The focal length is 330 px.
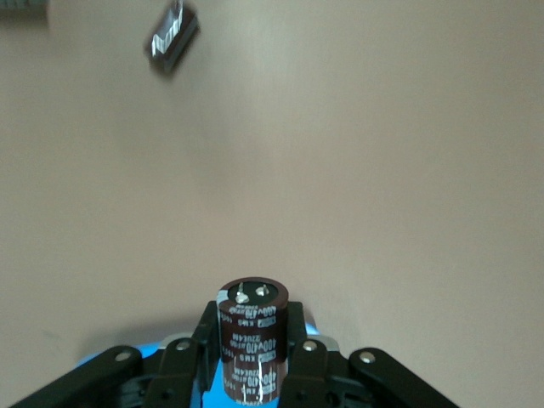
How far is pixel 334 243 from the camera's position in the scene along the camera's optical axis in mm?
349

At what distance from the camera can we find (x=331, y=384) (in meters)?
0.105

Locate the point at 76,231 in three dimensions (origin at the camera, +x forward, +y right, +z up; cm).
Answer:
(34.6, -20.9, -2.5)

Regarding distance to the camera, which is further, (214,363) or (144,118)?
(144,118)

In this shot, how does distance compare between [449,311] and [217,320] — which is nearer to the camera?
[217,320]

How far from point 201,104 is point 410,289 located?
0.295 meters

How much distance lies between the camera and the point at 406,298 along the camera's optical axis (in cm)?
35.2

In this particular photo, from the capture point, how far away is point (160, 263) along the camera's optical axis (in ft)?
1.142

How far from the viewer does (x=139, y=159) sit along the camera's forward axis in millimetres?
344

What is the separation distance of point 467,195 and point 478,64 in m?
0.138

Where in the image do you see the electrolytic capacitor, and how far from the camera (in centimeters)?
(251, 337), 12.7 centimeters

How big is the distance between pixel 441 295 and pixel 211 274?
0.813 feet

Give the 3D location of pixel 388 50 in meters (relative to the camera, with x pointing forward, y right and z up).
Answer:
(0.343, 0.120, 0.165)

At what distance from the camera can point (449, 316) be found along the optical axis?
1.158ft

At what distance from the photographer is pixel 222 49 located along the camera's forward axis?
342 mm

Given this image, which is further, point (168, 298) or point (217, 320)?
point (168, 298)

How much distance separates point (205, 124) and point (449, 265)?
299 mm

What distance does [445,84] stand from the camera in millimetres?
345
